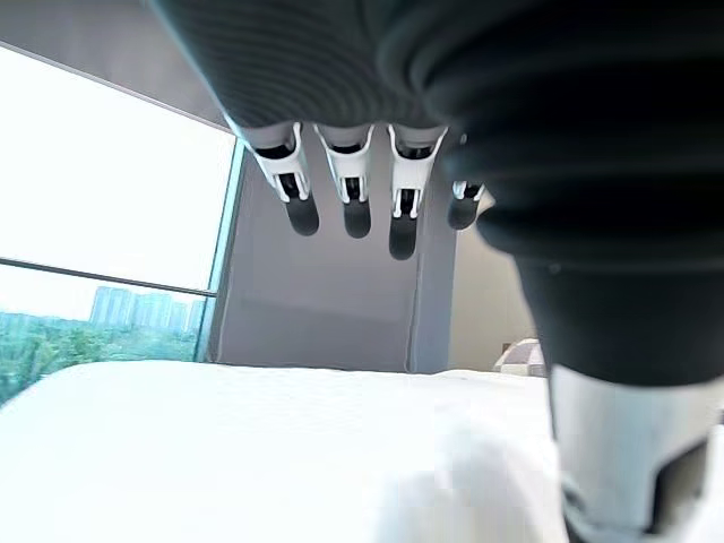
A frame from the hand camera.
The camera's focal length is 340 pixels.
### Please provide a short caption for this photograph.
Robotic hand above a white surface indoors

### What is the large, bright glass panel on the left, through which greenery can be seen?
It is a window.

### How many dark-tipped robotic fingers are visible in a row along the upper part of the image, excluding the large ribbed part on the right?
There are four dark-tipped fingers in the row.

### How much deeper does the surface at (354,231) sit in the image than the surface at (604,488)? No need to be exact. Write numbers in words.
One hundred twenty millimetres.

### How far back from the lens is the surface at (261,450)? No need to be exact. Write numbers in words.
One hundred fifty-three millimetres.

